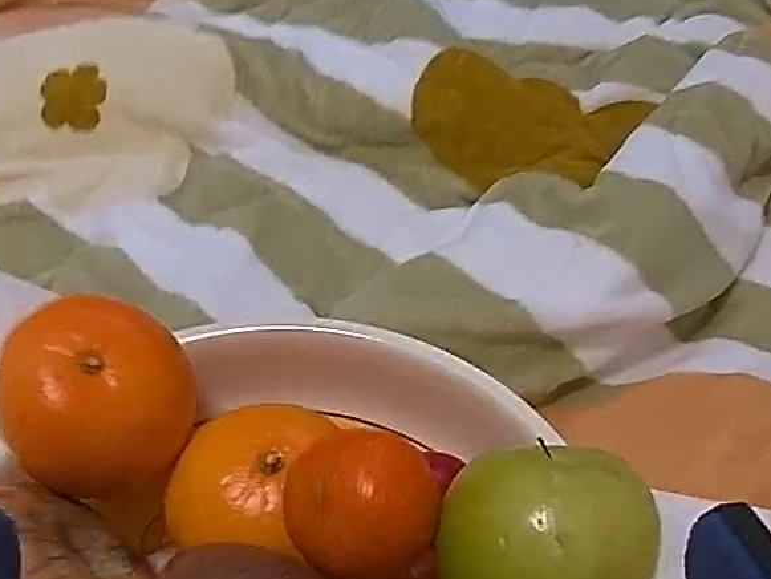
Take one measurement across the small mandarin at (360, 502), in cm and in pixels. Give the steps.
Real span ≈ 3.8 cm
Edges: (295, 459), (430, 548)
Apparent span = √((430 − 295)² + (548 − 459)²) = 162 px
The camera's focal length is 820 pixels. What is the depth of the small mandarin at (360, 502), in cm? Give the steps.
Depth = focal length × real span ÷ apparent span = 820 × 3.8 ÷ 162 = 19.2 cm
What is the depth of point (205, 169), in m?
0.647
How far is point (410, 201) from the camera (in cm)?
61.0
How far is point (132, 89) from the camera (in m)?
0.673
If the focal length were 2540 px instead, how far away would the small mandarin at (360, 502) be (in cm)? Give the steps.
Depth = focal length × real span ÷ apparent span = 2540 × 3.8 ÷ 162 = 59.6 cm
